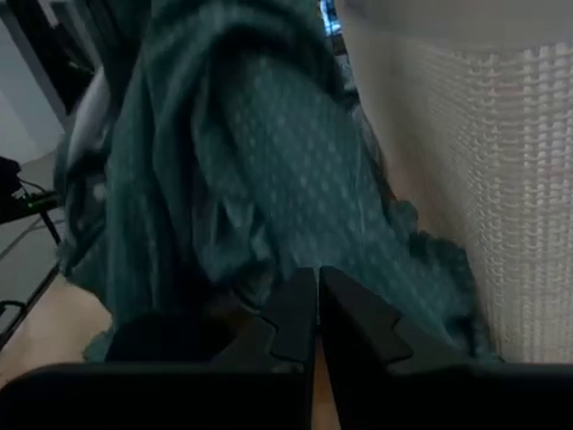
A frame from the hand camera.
How far into the scene is the surface at 493,178, counting from the camera? Answer in a sentence. Seen from the camera, the surface at 493,178 lies at a depth of 173 mm.
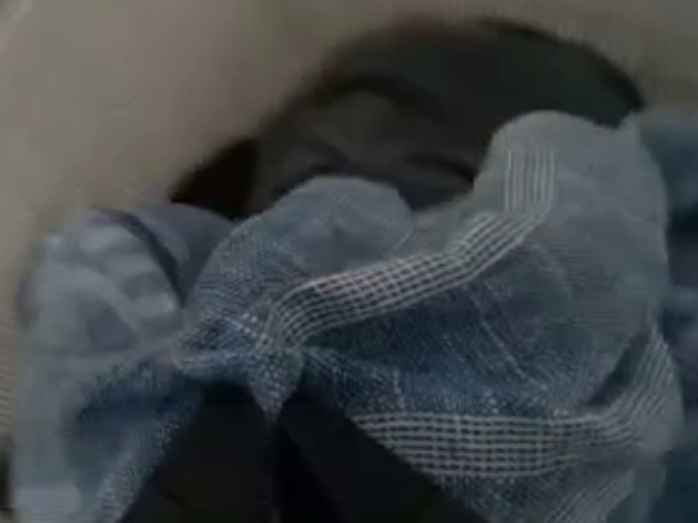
How far into the scene is the dark garment seen at 444,80, counting from the camera? Answer in a sentence. Seen from the camera, the dark garment seen at 444,80 lies at a depth of 340 mm.
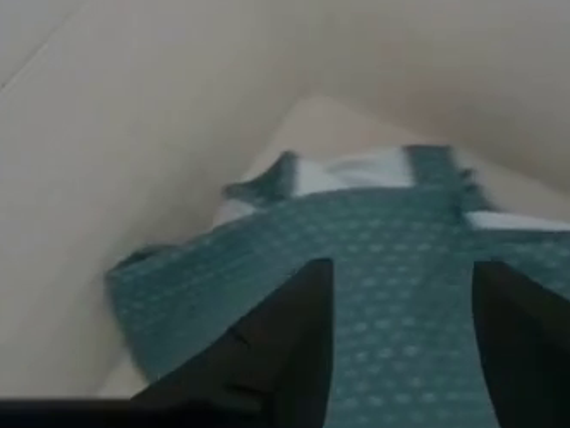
How far into the scene is the white garment seen at 351,172, counting from the camera? Answer in a sentence. Seen from the camera, the white garment seen at 351,172 lies at a depth of 297 mm.
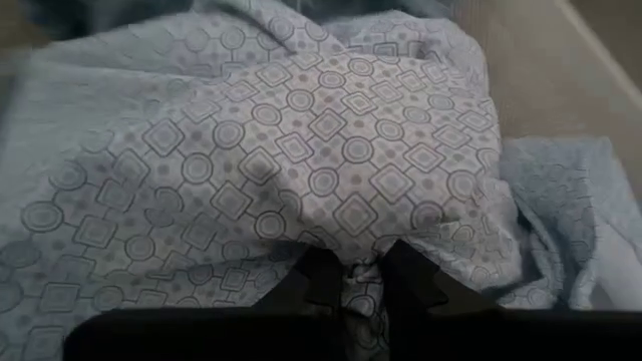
How far into the scene is the surface at 490,41, counting from the camera? Answer in a sentence. Seen from the camera, the surface at 490,41 lies at a depth of 194 mm.
